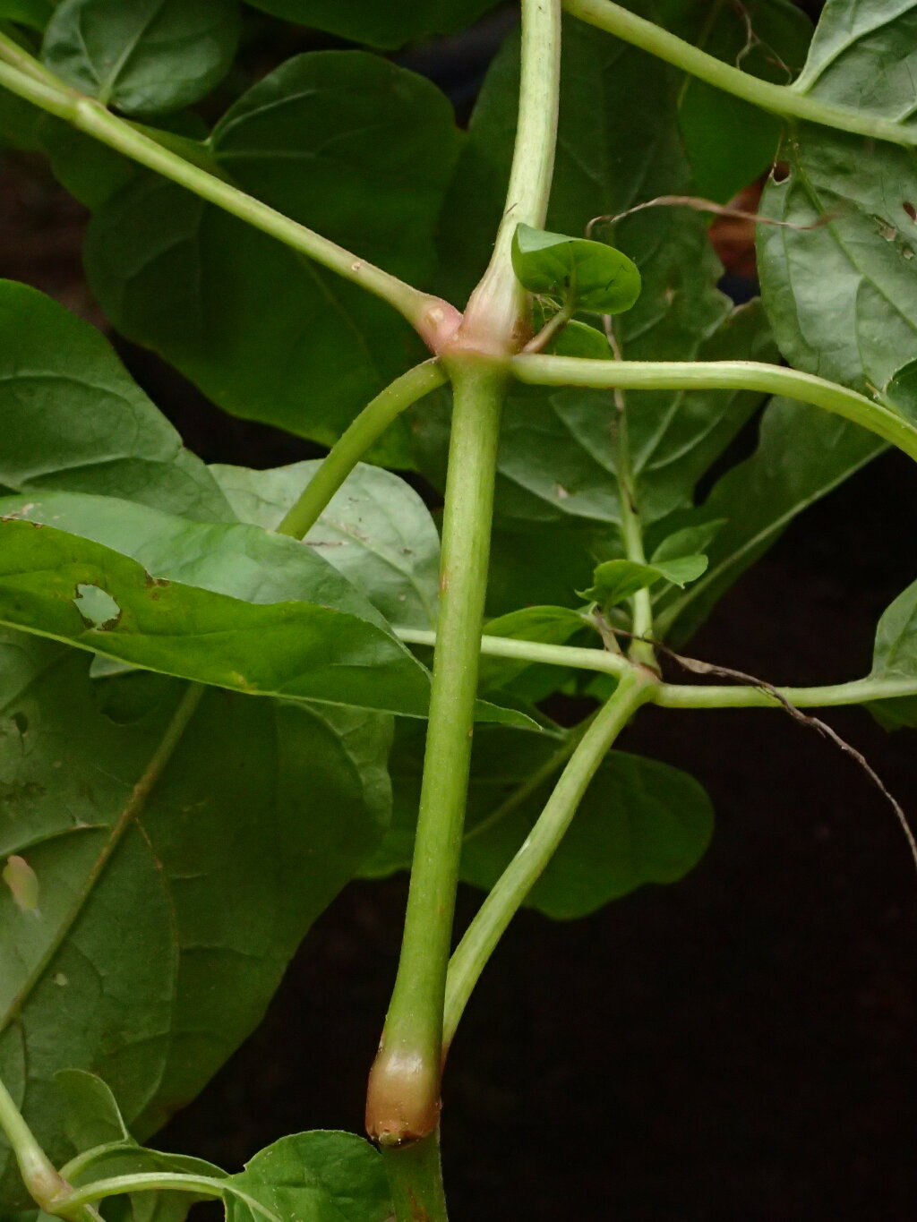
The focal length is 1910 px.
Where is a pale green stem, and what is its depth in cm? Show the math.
Position in the image: (441, 769)
Endpoints: (398, 1141), (483, 359)
Size in pixels = √((483 - 398)² + (1141 - 359)²) = 787 px
Physical size ≈ 9.3 cm
Depth = focal length · physical size / size in pixels = 1910 · 9.3 / 787 = 22.6 cm
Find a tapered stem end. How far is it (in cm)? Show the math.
Position in the image: (401, 1098)
Endpoints: (398, 1145), (405, 1051)
Size in pixels = √((405 - 398)² + (1145 - 1051)²) = 94 px
Physical size ≈ 1.1 cm
Depth = focal length · physical size / size in pixels = 1910 · 1.1 / 94 = 22.4 cm
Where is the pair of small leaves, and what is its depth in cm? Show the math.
Position in the image: (575, 270)
Endpoints: (512, 247), (638, 294)
Size in pixels = √((638 - 512)² + (294 - 247)²) = 134 px
Physical size ≈ 1.7 cm
Depth = focal length · physical size / size in pixels = 1910 · 1.7 / 134 = 24.2 cm
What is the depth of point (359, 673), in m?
0.224
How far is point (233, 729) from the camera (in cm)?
27.8
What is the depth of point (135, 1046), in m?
0.279
